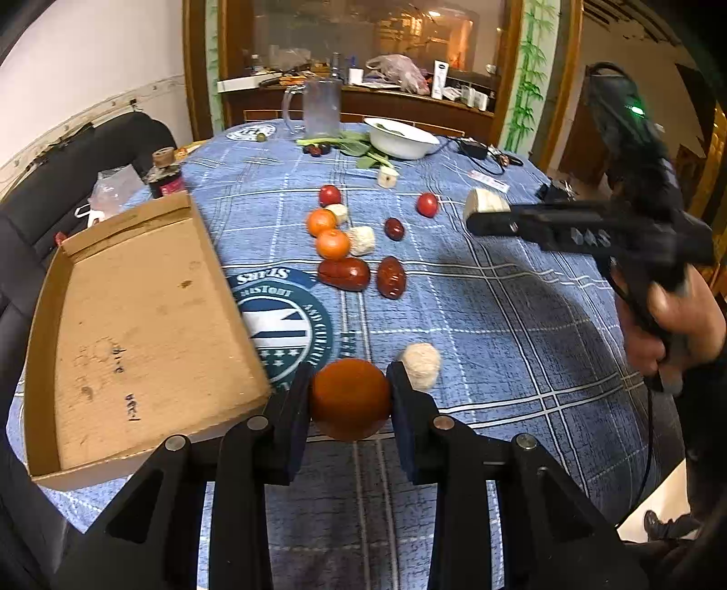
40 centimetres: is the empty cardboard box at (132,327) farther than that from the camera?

No.

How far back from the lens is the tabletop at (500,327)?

Somewhere near 23.1 centimetres.

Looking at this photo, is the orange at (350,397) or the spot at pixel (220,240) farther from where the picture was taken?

The spot at pixel (220,240) is further.

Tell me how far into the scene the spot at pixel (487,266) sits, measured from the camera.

Depth: 28.8 centimetres.

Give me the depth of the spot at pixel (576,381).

18.7 centimetres or so.

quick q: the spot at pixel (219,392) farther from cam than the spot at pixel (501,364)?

No.

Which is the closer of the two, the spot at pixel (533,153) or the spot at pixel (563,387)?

The spot at pixel (563,387), by the look of it.

